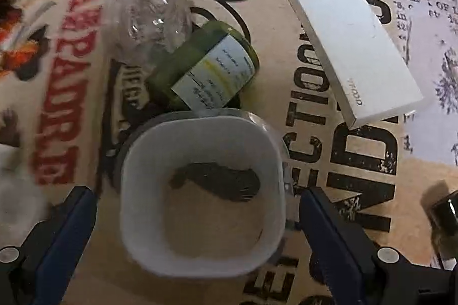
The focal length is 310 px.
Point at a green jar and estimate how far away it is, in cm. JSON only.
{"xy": [209, 72], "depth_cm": 14.7}
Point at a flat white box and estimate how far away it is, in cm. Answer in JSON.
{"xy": [343, 31], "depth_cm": 17.4}
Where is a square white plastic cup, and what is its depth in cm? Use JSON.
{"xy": [202, 198], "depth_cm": 15.9}
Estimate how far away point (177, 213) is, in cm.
15.7
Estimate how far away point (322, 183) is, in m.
0.15
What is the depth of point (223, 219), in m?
0.15
